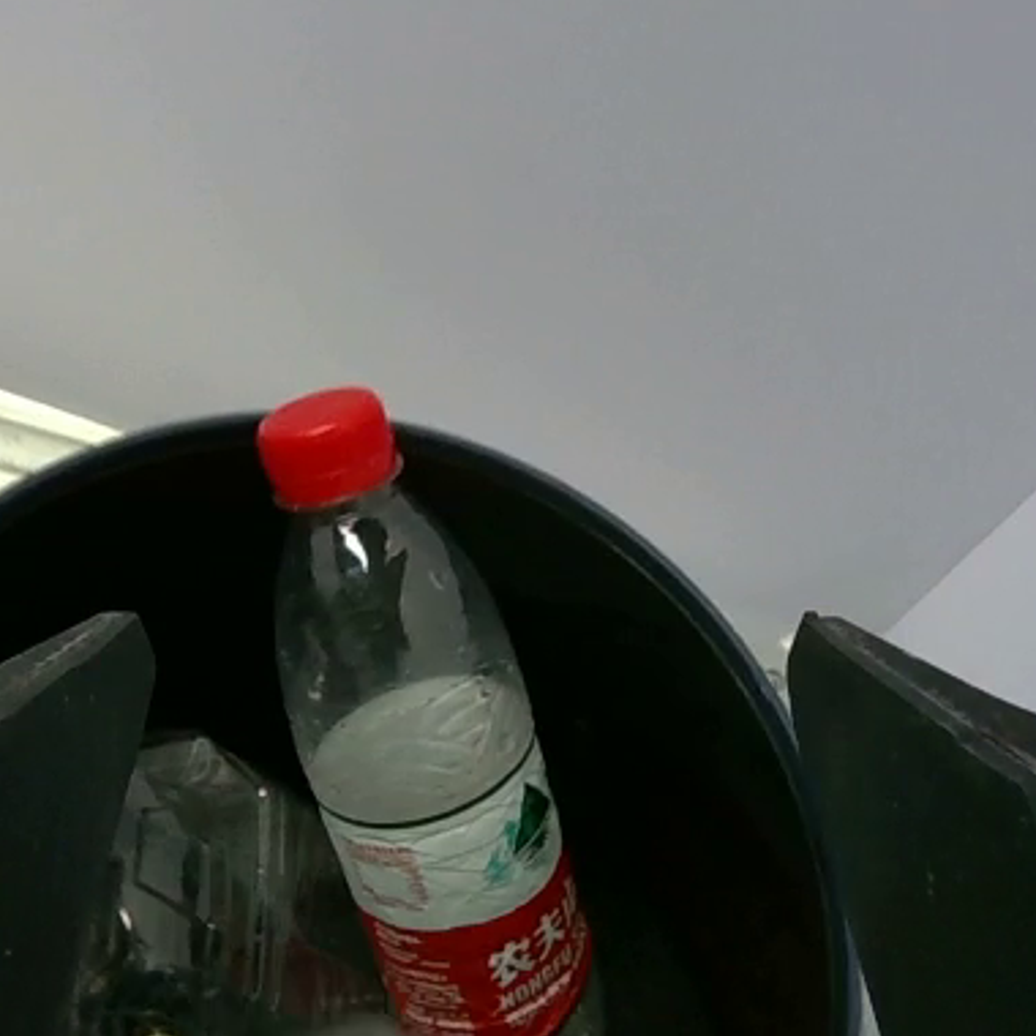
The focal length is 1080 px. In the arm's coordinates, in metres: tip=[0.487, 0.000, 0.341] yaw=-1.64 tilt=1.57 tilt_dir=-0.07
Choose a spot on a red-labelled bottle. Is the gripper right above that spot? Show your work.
Red-labelled bottle: at (429, 819)
Spot straight below the gripper: (285, 1001)
Error right in the picture: about 0.024 m
Error up in the picture: about 0.030 m
Picture right, in the arm's axes = (cos(yaw), sin(yaw)) = (cos(-1.64), sin(-1.64)) = (-0.069, -0.998)
Picture up, in the arm's axes = (-sin(yaw), cos(yaw)) = (0.998, -0.069)
Move = error right * picture right + error up * picture up = 0.024 * (-0.069, -0.998) + 0.030 * (0.998, -0.069) = (0.028, -0.026) m
New position = tip + move = (0.487, 0.000) + (0.028, -0.026) = (0.515, -0.026) m
Length of the move = sqrt(0.028^2 + (-0.026)^2) = 0.038 m
Lined up (within 0.02 m)? 0.038 >= 0.02, so no
